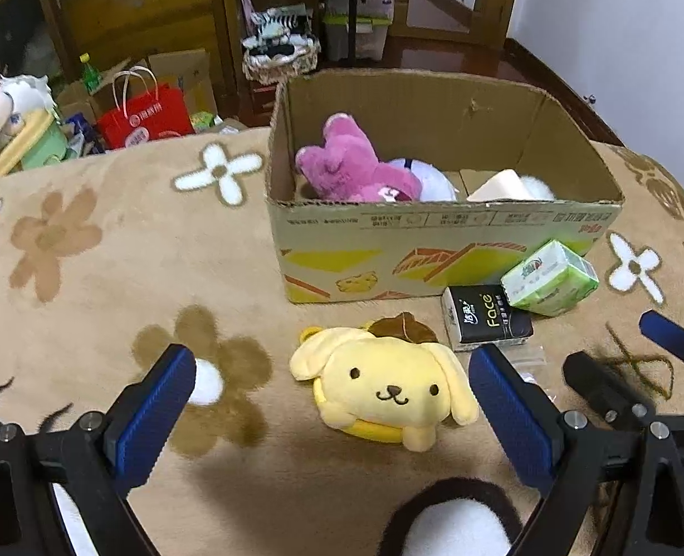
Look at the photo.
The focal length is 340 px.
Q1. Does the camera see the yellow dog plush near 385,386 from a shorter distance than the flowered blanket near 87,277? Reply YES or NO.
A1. YES

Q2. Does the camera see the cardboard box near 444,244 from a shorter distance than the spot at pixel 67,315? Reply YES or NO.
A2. YES

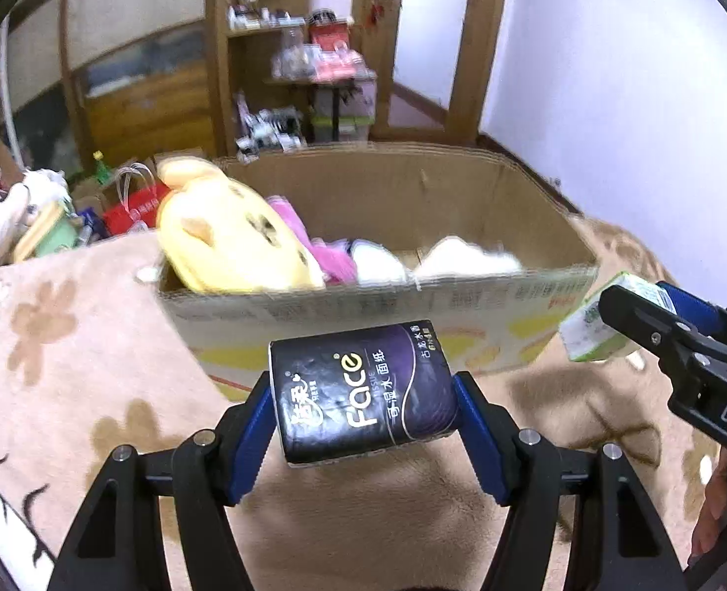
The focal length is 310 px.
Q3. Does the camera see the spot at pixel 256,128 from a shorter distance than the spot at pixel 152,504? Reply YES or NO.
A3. NO

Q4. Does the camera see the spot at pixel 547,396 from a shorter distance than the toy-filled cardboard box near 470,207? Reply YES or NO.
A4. YES

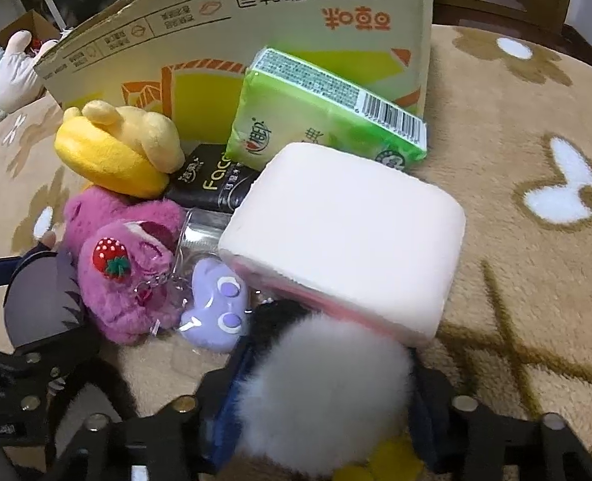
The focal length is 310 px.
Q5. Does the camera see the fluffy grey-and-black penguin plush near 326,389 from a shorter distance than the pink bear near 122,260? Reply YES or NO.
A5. YES

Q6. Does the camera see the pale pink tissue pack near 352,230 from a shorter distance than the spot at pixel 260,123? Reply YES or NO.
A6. YES

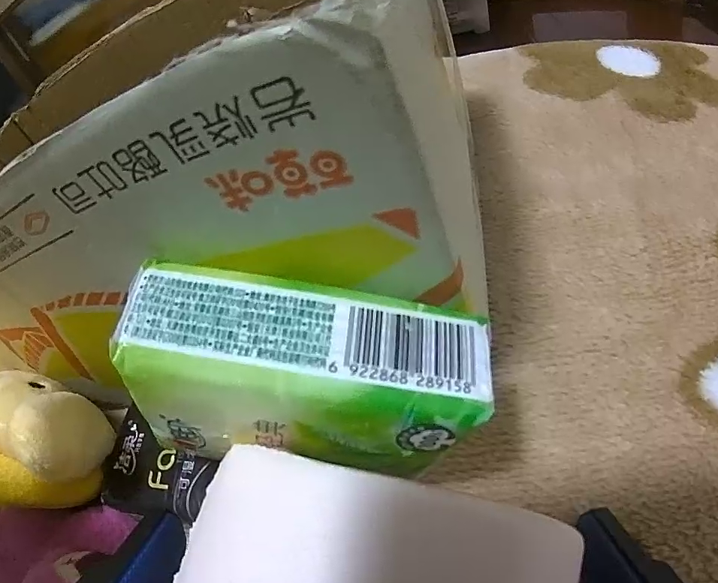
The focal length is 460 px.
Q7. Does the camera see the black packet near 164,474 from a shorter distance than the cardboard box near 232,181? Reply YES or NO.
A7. NO

